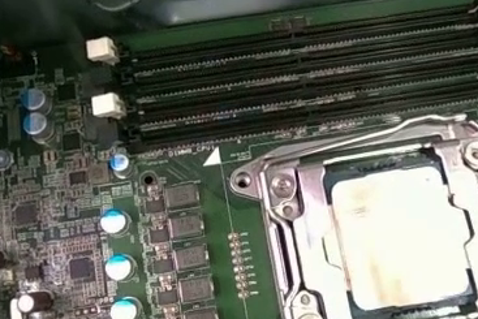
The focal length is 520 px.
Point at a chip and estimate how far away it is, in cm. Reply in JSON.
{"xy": [180, 197], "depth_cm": 17.1}
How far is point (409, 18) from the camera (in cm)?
19.5
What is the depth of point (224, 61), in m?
0.190
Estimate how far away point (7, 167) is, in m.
0.178
